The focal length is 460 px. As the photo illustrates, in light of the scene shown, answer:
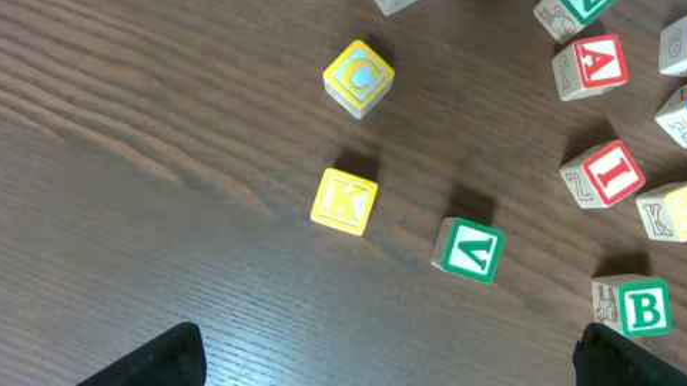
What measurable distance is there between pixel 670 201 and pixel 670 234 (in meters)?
0.021

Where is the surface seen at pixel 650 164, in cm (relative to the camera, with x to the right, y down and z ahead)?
(19.9, -1.8, 28.1)

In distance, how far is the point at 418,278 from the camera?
280 millimetres

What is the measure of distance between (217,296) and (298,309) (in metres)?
0.048

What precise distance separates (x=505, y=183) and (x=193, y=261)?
195 mm

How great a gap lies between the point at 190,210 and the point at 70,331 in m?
0.096

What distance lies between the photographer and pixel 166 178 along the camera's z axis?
0.285 m

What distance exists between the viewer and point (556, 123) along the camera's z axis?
0.283 meters

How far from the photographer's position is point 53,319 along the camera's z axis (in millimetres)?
282

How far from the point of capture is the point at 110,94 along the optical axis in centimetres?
28.8

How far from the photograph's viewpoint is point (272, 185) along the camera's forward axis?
11.18 inches

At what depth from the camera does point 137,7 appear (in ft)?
0.953

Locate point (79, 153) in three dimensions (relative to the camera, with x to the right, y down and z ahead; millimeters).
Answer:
(-155, -24, 286)

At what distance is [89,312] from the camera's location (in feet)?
0.925

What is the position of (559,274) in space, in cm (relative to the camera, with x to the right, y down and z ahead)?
(13.5, 5.1, 27.9)

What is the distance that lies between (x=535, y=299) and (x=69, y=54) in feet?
1.047

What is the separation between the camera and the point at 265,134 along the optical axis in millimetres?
286

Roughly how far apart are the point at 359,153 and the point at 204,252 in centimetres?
11.0
